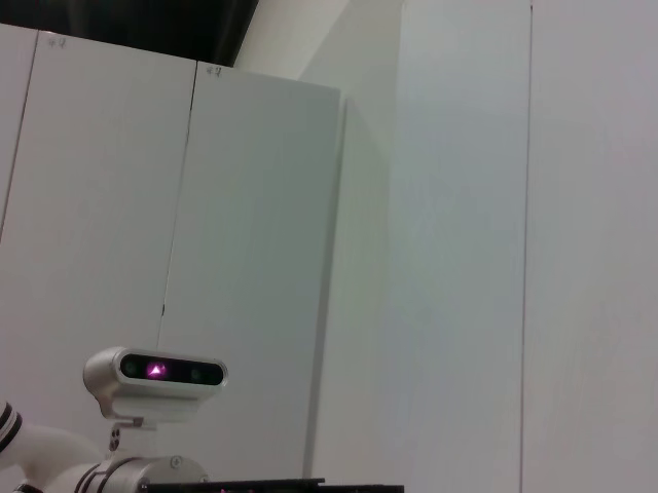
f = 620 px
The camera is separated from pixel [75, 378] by 1.17 m.
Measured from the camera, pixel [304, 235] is 1.32 m away.
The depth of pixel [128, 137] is 1.28 m.
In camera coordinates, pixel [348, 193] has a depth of 1.25 m.
